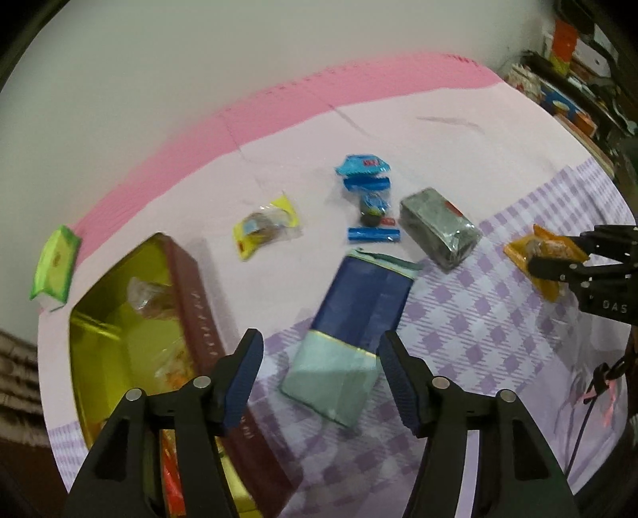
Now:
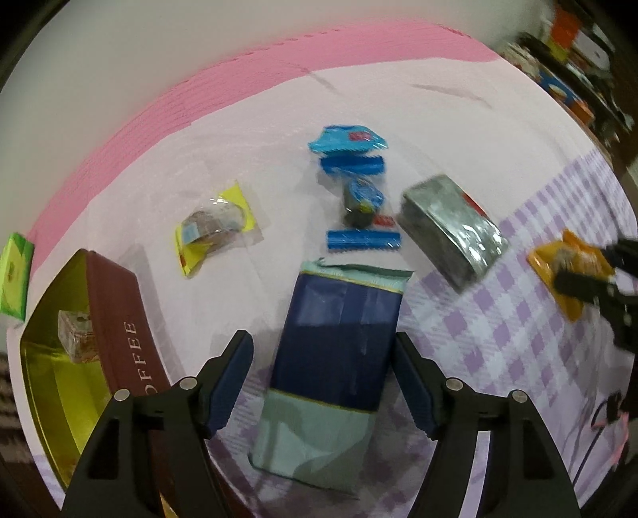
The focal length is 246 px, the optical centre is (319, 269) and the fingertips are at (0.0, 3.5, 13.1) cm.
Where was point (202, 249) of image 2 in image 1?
[257, 240]
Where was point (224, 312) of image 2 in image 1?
[273, 286]
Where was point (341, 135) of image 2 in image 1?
[358, 162]
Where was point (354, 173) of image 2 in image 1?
[367, 189]
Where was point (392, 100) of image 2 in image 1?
[399, 131]
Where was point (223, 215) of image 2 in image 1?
[274, 216]
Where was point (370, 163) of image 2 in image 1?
[379, 182]
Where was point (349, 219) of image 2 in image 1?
[363, 220]
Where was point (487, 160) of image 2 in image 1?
[474, 177]
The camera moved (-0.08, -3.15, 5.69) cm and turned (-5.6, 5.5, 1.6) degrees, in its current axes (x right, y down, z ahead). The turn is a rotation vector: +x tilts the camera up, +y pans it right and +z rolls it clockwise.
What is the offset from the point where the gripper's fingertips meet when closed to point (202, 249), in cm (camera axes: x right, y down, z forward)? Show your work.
Same point in image 1: (257, 240)
Lens distortion: small
With the camera's turn undone = (257, 240) rotated by (5.6, -5.5, -1.6) degrees = (229, 216)
Disparity in y = 216 - 249 = -33 px
Pixels from centre = 216 - 269 = -53 px
Depth = (focal length * move down - pixels from centre * move ahead) / disparity = (246 * (-3.15) - (-53) * 5.69) / (-33) = (-774.9 - (-301.57)) / (-33) = -473.33 / (-33) = 14.3 cm
Right of the camera ≈ -7.4 cm
Down from the camera ≈ -1.3 cm
Offset = (right, down, depth) - fingertips = (-7.4, -1.3, 14.3) - (0.0, 3.5, 13.1) = (-7.4, -4.8, 1.2) cm
Between the fingers? no
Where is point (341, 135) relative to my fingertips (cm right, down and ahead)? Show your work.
Same point in image 1: (358, 162)
Lens distortion: too large to triangulate
Estimated depth ≈ 13.6 cm
Right of the camera ≈ 1.4 cm
Down from the camera ≈ -8.3 cm
Offset = (right, down, depth) - fingertips = (1.4, -8.3, 13.6) - (0.0, 3.5, 13.1) = (1.4, -11.8, 0.5) cm
Between the fingers? no
